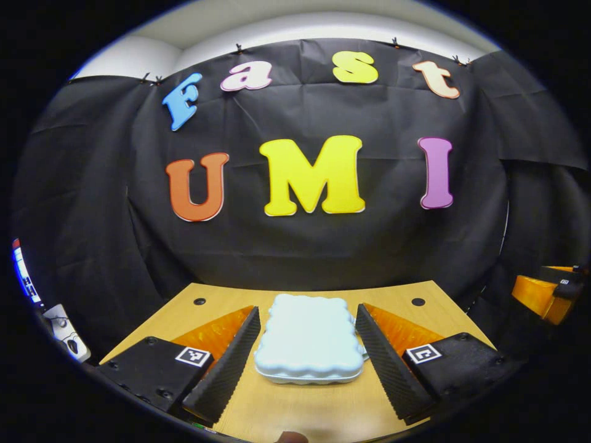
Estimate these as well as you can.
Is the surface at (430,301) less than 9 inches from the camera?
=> No.
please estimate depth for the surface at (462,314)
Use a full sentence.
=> The surface at (462,314) lies at roughly 14.9 inches from the camera.
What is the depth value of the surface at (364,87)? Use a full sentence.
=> Measured from the camera, the surface at (364,87) is 19.9 inches away.
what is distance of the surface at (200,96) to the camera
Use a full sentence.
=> From where the picture was taken, the surface at (200,96) is about 23.7 inches away.
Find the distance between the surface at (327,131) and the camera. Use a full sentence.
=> Relative to the camera, the surface at (327,131) sits at a depth of 22.1 inches.
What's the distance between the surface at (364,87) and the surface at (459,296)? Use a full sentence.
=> The estimated distance from the surface at (459,296) to the surface at (364,87) is 41.6 inches.
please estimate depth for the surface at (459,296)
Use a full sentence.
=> The camera is separated from the surface at (459,296) by 22.8 inches.
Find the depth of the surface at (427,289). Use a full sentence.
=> The surface at (427,289) is at a depth of 22.6 inches.
